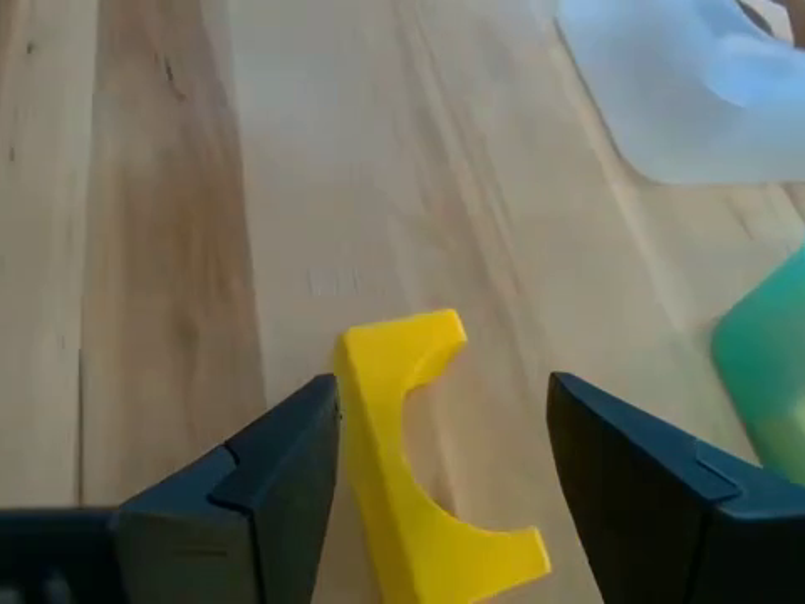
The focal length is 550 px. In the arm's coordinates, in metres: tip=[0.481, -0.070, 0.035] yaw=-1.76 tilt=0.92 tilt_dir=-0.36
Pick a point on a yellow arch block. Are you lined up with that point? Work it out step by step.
Yellow arch block: pixel (445, 562)
Where the gripper would land if lowered vertically: (404, 453)
Offset right in the image ≈ 0.002 m
Offset up in the image ≈ -0.029 m
Image right, in the arm's axes = (cos(yaw), sin(yaw)) = (cos(-1.76), sin(-1.76)) = (-0.188, -0.982)
Image up, in the arm's axes = (-sin(yaw), cos(yaw)) = (0.982, -0.188)
Move = offset right * image right + offset up * image up = 0.002 * (-0.188, -0.982) + (-0.029) * (0.982, -0.188) = (-0.029, 0.003) m
New position = tip + move = (0.481, -0.070) + (-0.029, 0.003) = (0.452, -0.067) m
Distance to move = sqrt((-0.029)^2 + 0.003^2) = 0.029 m
Lined up (within 0.02 m)? 0.029 >= 0.02, so no
